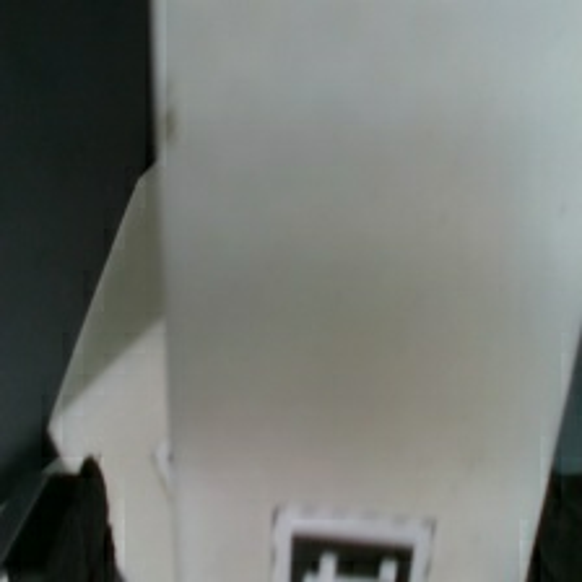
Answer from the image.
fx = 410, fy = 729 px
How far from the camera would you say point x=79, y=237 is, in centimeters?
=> 22.1 cm.
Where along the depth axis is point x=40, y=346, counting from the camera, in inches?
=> Somewhere near 9.0 in.
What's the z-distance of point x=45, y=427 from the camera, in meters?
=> Point x=45, y=427 sits about 0.239 m away.
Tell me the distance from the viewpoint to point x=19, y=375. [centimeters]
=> Roughly 23.0 cm.
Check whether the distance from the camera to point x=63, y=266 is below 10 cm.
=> no
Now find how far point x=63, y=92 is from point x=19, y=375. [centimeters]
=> Estimated: 9.5 cm.
